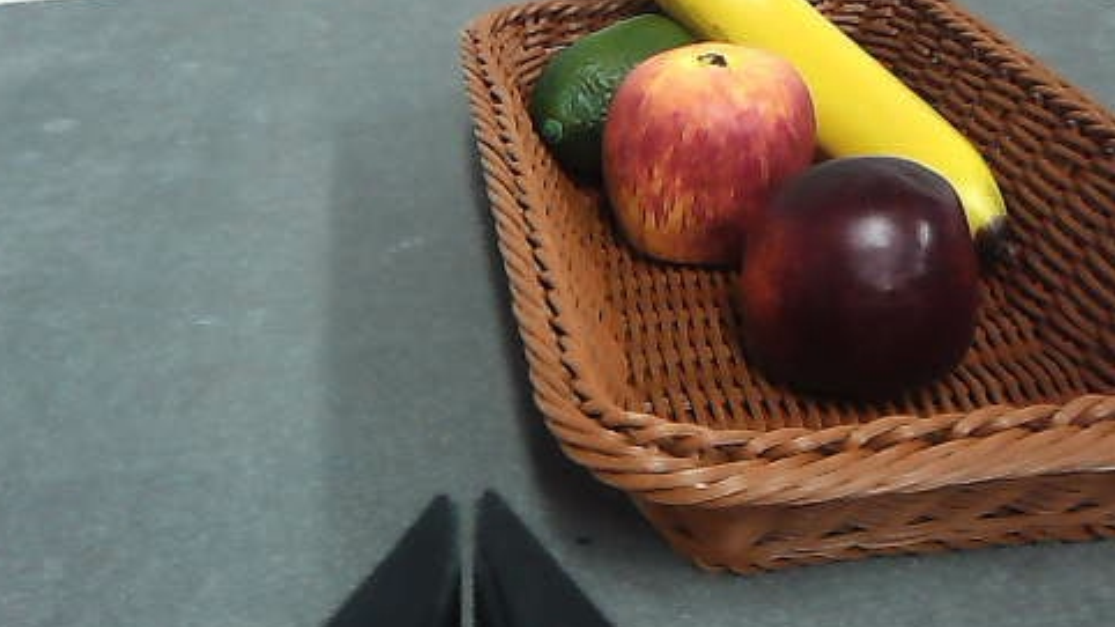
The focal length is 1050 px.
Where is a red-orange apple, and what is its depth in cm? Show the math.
Location: (711, 126)
Edges: (691, 262), (722, 44)
Apparent size = sqrt((722 - 691)^2 + (262 - 44)^2) = 220 px
Actual size ≈ 7.2 cm
Distance = focal length * actual size / apparent size = 1050 * 7.2 / 220 = 34.4 cm
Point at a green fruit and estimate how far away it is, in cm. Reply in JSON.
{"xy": [581, 75], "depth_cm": 39.0}
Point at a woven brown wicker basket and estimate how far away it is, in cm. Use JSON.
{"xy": [1056, 438], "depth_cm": 21.1}
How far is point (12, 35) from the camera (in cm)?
63.7
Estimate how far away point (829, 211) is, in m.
0.27
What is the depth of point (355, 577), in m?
0.27
